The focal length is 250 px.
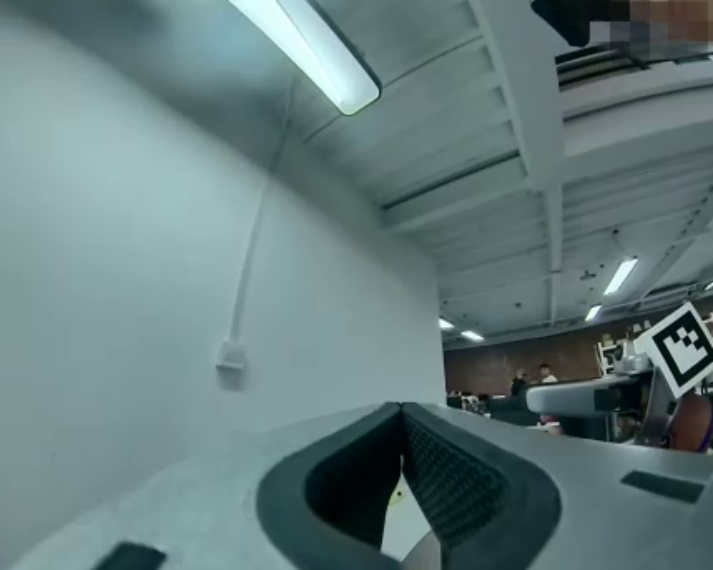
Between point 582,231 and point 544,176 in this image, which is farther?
point 582,231

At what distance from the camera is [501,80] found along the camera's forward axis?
89.7 centimetres

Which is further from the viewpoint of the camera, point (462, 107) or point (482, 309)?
point (482, 309)

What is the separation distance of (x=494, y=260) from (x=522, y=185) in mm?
1580

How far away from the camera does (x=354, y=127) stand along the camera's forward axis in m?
1.359

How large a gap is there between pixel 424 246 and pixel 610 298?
4097 mm

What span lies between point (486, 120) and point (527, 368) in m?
4.994

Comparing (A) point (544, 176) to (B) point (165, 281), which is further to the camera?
(A) point (544, 176)

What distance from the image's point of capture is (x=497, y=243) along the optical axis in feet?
8.028

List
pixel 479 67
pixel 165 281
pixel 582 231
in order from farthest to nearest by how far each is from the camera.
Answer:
pixel 582 231 > pixel 479 67 > pixel 165 281

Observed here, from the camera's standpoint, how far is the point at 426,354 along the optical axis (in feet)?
6.948

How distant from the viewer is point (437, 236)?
2436 millimetres

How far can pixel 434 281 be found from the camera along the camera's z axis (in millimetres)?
2691

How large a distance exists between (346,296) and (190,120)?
117.3 cm

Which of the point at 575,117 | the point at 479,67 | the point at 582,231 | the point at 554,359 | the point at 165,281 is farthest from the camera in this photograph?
the point at 554,359

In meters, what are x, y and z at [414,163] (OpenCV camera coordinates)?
(0.382, -0.840, 1.583)

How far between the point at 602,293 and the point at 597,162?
369.7 centimetres

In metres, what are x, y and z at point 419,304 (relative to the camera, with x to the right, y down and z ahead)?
(0.576, 0.186, 2.239)

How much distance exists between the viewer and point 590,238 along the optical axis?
82.94 inches

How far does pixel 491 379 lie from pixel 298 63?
226.00 inches

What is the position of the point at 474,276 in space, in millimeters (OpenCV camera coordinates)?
(1620, -113, 3200)

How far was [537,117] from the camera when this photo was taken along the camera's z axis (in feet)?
2.930

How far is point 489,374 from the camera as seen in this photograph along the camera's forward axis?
4.714 metres
